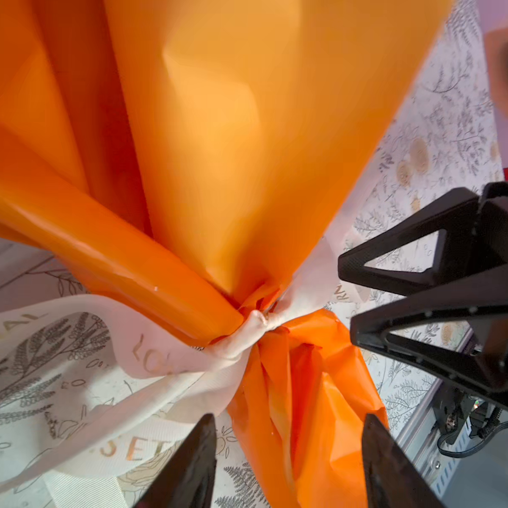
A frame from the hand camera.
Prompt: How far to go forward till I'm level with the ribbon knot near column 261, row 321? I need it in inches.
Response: 2.0 inches

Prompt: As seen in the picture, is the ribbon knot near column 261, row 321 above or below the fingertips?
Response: above

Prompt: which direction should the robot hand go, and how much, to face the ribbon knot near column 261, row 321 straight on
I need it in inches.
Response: 0.5 inches left, then 0.1 inches up

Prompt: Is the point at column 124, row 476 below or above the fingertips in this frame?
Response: below

